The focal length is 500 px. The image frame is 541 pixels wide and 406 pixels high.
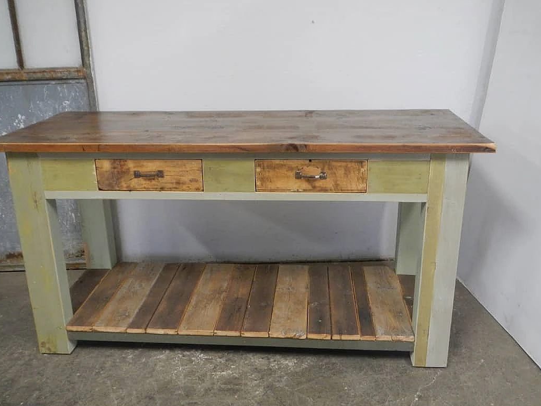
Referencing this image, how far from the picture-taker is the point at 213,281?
250cm

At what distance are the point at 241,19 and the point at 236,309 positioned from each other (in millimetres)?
1417

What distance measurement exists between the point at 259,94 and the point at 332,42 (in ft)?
1.48

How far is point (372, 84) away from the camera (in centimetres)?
260

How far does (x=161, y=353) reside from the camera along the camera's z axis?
2201mm

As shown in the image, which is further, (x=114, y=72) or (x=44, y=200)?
(x=114, y=72)

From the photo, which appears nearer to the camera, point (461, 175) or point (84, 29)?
point (461, 175)

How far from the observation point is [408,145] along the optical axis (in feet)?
5.71

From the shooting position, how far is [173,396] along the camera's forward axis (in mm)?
1933

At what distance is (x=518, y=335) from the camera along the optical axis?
2226 mm

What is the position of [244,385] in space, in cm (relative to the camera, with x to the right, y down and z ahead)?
(-10, 73, 199)

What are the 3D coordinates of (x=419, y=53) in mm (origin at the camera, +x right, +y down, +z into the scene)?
(748, -754, 2551)

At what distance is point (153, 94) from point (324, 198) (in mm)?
1262

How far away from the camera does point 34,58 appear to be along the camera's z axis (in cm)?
261

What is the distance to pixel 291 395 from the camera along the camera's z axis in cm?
193

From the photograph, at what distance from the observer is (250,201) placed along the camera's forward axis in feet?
9.36

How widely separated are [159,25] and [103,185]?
1.03m

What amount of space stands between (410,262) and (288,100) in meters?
1.03

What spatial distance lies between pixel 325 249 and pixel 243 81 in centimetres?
105

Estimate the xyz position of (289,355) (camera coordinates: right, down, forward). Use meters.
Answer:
(0.08, 0.66, 2.17)

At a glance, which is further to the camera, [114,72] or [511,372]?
[114,72]
